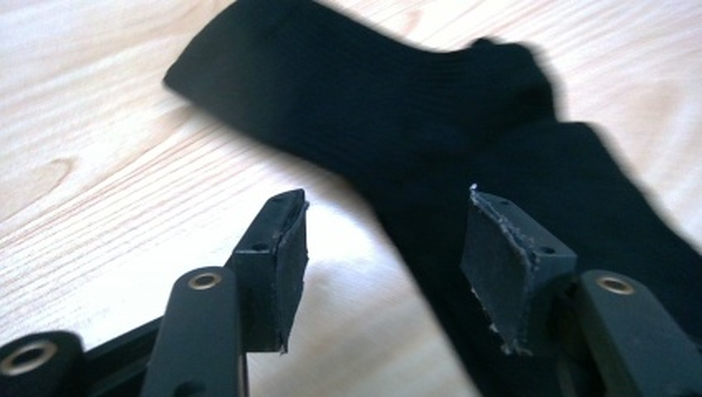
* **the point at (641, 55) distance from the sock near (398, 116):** 4.9 inches.
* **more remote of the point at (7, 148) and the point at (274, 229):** The point at (7, 148).
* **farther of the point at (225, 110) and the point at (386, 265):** The point at (225, 110).
